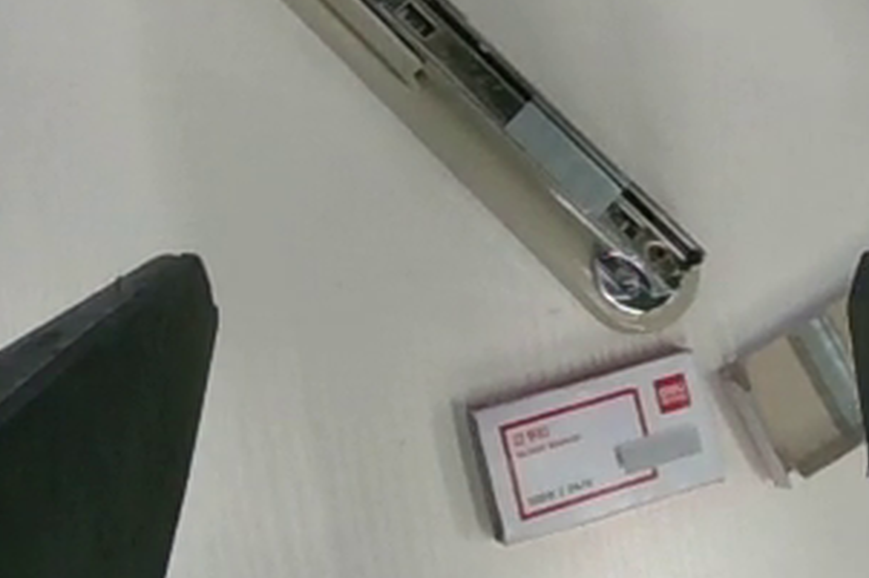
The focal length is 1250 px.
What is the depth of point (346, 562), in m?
0.340
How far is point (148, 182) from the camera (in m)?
0.340
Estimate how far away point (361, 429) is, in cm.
34.6
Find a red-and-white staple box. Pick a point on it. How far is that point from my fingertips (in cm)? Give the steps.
Where the fingertips would meet: at (530, 280), depth ≈ 14.9 cm
Red-and-white staple box: at (597, 447), depth ≈ 35.1 cm
Ahead = object depth - fingertip depth = 35.1 - 14.9 = 20.2 cm
Right of the fingertips ≈ 1.6 cm
Down from the fingertips ≈ 7.3 cm
Total distance = √(ahead² + right² + down²) = √(20.2² + 1.6² + 7.3²) = 21.5 cm
